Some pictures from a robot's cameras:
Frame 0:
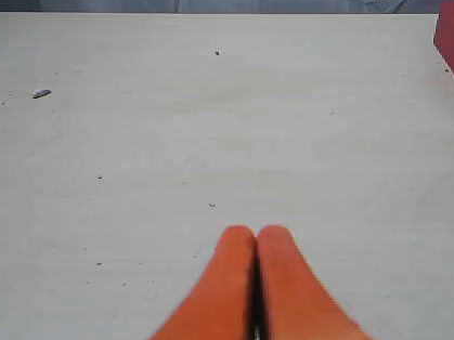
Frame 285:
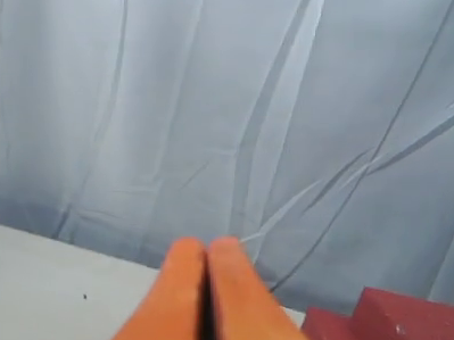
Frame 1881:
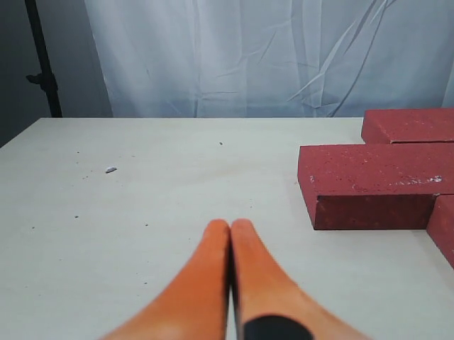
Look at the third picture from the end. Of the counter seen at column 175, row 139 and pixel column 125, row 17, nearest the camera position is the counter seen at column 175, row 139.
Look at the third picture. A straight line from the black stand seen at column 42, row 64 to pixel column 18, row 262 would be 45.8 centimetres long.
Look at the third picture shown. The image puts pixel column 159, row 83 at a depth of 73.4 centimetres.
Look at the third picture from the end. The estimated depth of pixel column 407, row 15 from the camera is 64.8 centimetres.
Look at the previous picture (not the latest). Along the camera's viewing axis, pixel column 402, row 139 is 74.4 centimetres out.
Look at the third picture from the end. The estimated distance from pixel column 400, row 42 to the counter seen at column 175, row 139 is 29.8 centimetres.
